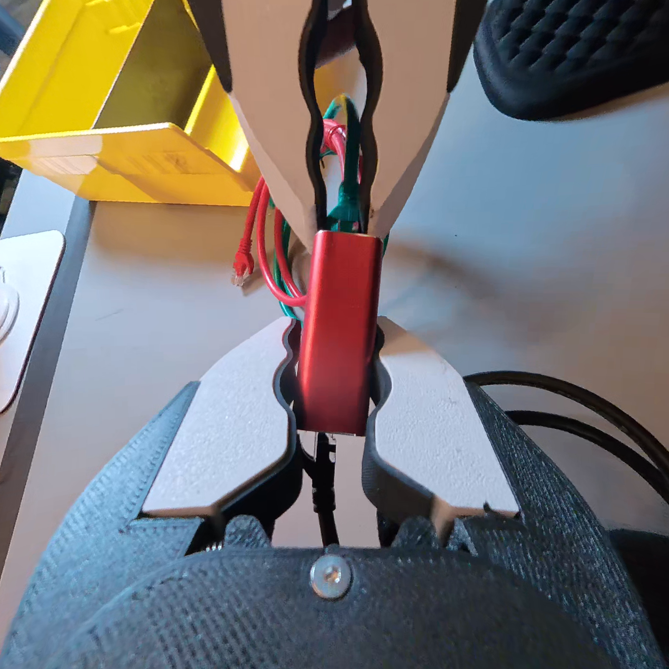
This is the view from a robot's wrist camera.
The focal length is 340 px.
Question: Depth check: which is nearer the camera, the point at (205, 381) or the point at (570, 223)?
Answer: The point at (205, 381)

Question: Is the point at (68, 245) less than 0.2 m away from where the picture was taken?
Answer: No

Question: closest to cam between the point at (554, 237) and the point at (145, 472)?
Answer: The point at (145, 472)

